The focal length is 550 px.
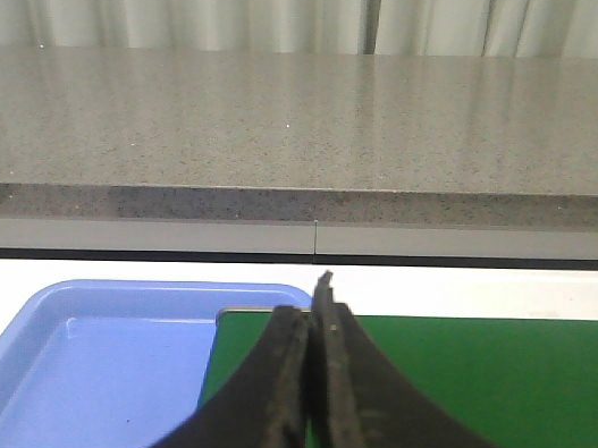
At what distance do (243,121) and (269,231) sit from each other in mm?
216

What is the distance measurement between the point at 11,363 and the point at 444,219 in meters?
0.423

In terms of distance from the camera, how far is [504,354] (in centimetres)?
40.1

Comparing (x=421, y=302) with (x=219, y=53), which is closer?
(x=421, y=302)

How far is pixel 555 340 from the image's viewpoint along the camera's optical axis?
1.357ft

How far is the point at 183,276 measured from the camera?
0.606m

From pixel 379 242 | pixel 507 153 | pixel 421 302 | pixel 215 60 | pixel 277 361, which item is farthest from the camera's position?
pixel 215 60

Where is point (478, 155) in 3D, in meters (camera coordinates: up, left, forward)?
(0.081, -0.214, 0.659)

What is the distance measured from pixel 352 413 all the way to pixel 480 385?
335mm

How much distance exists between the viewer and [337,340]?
97 millimetres

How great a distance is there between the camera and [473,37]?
1.105 meters

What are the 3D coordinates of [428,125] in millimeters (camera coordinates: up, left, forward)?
(136, -178, 758)

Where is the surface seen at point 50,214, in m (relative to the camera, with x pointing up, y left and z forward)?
(0.010, 0.266, 0.604)

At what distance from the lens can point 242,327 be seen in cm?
42.5

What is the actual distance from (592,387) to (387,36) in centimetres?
89.6

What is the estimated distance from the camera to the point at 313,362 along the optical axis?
0.108 meters

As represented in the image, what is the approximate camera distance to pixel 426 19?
3.653 feet

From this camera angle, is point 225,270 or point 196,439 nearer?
point 196,439

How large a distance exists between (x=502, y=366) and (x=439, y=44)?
34.66 inches

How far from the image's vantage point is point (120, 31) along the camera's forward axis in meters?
1.138

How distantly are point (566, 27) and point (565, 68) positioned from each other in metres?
0.146

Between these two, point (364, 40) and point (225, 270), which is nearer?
point (225, 270)

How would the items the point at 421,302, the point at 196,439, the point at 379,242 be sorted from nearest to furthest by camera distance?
1. the point at 196,439
2. the point at 421,302
3. the point at 379,242
